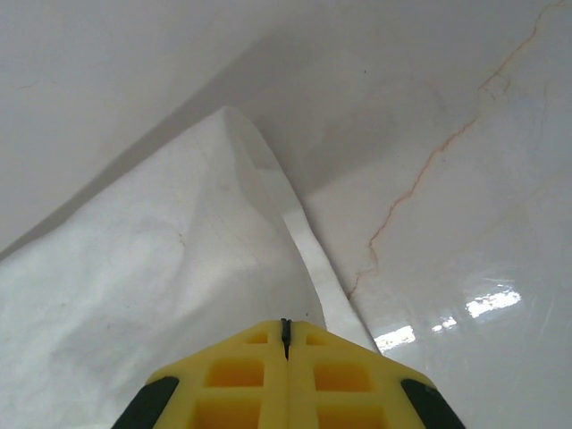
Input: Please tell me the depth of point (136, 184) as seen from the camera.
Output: approximately 6.4 in
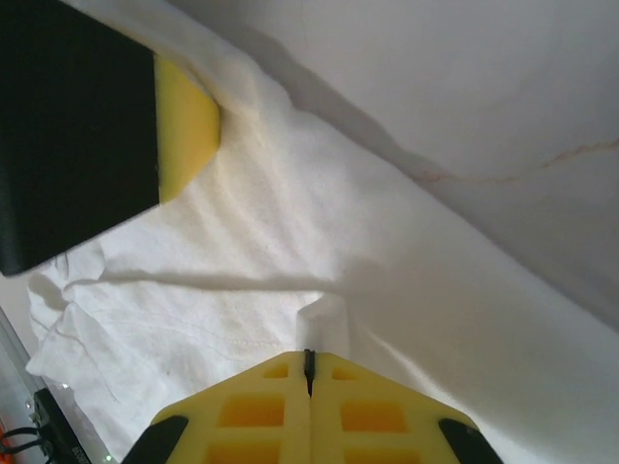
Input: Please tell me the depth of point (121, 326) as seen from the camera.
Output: approximately 7.7 in
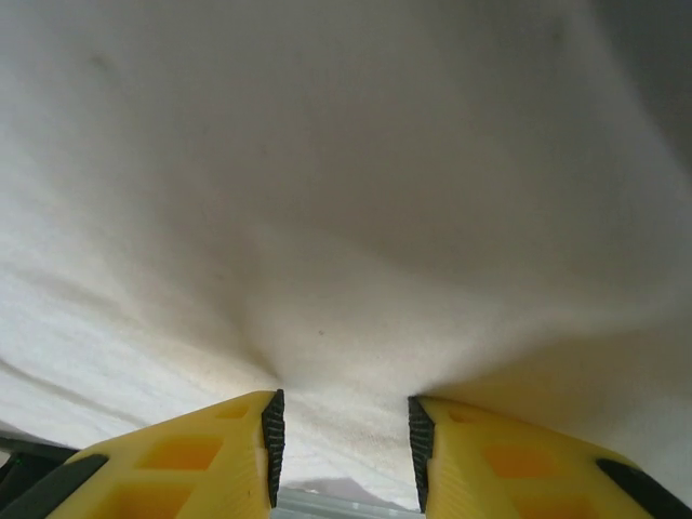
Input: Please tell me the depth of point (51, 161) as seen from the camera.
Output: approximately 2.4 in
